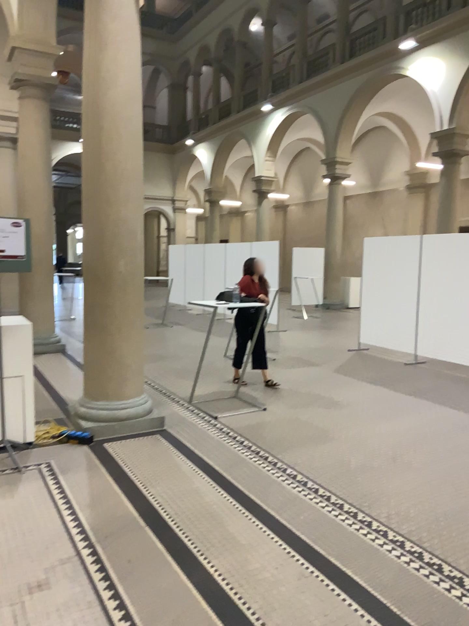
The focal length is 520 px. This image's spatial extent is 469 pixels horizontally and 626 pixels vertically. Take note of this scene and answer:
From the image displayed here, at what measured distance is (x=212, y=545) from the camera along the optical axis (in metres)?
2.81

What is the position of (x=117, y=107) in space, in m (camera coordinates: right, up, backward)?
(-0.97, 1.66, -4.36)

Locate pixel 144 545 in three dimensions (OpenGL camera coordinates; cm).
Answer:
(-48, -128, -280)

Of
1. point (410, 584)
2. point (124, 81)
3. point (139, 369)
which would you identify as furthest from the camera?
point (139, 369)

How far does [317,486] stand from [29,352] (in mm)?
2435

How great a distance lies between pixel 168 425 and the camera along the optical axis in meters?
4.73

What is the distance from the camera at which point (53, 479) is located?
3.59 meters

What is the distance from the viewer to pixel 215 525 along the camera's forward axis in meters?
3.02

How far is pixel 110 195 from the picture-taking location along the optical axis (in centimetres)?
443

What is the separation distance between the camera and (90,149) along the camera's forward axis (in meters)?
4.42

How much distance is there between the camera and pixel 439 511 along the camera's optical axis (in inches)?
127

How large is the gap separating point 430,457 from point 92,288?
311 cm

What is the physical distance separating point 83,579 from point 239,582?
75cm

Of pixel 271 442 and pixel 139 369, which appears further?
pixel 139 369

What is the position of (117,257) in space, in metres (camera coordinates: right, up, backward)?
(-1.00, 0.42, -4.48)

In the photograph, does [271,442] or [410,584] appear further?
[271,442]

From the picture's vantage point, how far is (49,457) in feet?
13.0

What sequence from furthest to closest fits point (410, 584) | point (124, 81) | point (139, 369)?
point (139, 369), point (124, 81), point (410, 584)

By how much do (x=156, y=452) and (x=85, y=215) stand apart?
2.07 meters

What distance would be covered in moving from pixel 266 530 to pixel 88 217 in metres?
2.89

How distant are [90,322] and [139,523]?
2.03 metres

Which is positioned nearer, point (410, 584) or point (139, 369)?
point (410, 584)

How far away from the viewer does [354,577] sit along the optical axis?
254cm
